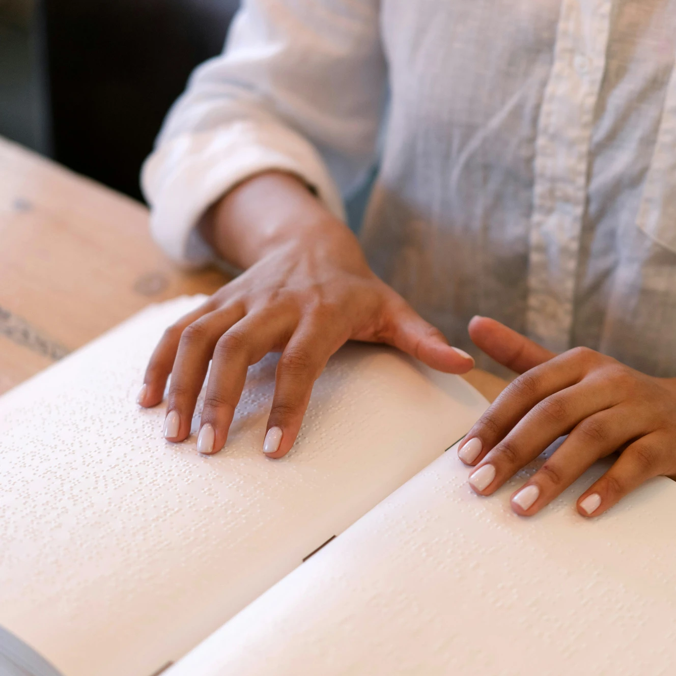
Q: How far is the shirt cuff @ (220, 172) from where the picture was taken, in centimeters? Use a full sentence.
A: The shirt cuff @ (220, 172) lies at roughly 102 centimeters from the camera.
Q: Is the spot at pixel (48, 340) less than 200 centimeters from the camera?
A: Yes.
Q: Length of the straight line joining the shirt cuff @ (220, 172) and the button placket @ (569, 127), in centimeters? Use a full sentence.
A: A string stretched from the shirt cuff @ (220, 172) to the button placket @ (569, 127) would measure 23 centimeters.
